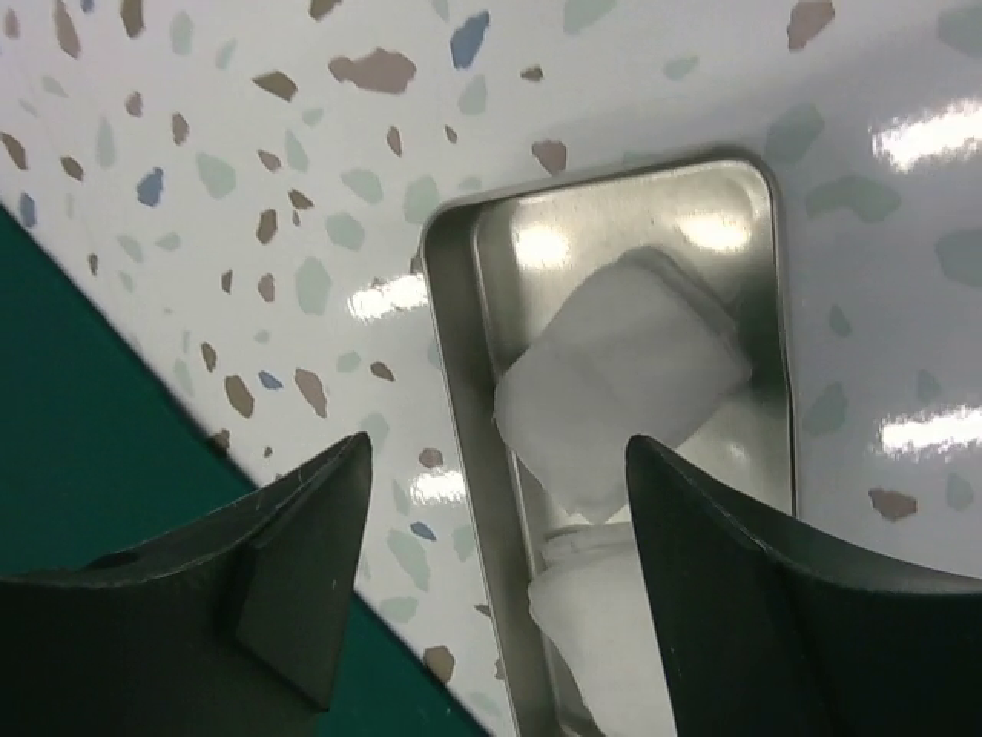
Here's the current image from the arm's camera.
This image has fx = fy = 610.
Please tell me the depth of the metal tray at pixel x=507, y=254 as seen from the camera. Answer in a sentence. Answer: The metal tray has a depth from the camera of 18.0 centimetres.
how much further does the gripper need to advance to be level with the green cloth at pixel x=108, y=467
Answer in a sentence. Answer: The forward offset of the green cloth from the gripper's fingertips along the gripper's axis is 7.5 centimetres.
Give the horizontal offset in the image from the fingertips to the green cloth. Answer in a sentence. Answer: Compared with the fingertips, the green cloth sits off to the side by 19.7 centimetres left.
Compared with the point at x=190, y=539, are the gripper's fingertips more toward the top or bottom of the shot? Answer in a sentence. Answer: The gripper's fingertips are closer to the top edge than the point at x=190, y=539.
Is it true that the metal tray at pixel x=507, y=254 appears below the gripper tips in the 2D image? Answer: No.
